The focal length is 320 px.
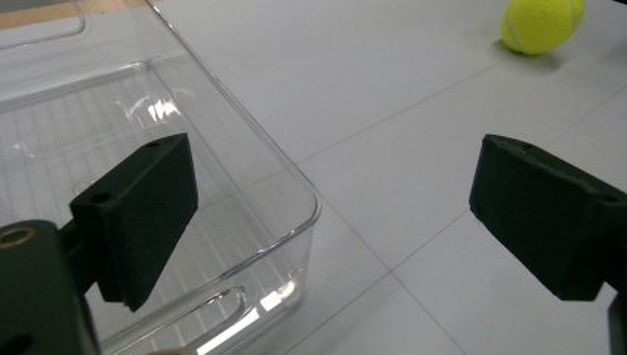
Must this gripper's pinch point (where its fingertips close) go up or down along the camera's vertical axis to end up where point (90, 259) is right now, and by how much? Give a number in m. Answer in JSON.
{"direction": "down", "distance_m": 0.022}

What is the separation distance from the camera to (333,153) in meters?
0.219

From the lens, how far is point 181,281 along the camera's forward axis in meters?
0.151

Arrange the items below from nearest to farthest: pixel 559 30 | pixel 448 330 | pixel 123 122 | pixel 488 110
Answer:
pixel 448 330 → pixel 123 122 → pixel 488 110 → pixel 559 30

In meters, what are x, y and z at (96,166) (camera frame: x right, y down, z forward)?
(-0.131, -0.007, 0.193)

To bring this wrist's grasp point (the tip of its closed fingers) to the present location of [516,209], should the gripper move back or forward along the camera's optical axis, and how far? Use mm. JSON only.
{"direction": "back", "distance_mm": 30}

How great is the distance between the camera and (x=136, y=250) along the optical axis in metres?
0.070

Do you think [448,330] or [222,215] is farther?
[222,215]

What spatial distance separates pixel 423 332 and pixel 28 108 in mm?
286

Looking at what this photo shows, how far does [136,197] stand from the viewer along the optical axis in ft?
0.228

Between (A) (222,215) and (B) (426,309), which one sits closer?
(B) (426,309)

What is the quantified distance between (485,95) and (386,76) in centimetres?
8.9

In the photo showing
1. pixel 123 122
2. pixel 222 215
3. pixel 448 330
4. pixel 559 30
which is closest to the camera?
pixel 448 330

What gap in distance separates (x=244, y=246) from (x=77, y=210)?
109 mm

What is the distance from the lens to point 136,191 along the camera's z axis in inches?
2.73

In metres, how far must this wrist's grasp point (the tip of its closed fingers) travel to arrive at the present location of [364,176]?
0.104

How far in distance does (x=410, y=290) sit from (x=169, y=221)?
0.403 ft

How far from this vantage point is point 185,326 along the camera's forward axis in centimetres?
13.8

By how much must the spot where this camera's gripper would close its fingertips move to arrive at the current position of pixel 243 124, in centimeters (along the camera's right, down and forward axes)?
(-3.3, -1.7, 2.3)

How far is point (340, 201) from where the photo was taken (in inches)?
7.57

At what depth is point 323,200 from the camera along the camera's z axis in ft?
0.630

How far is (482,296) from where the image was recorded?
0.526 feet

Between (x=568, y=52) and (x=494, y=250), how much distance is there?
306 millimetres

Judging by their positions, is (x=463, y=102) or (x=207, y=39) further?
(x=207, y=39)

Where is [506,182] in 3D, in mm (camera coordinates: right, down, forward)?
(48, 1, 80)

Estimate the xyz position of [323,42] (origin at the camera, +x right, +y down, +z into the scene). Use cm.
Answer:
(1.0, -13.7, 32.3)

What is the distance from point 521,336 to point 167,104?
0.259 metres
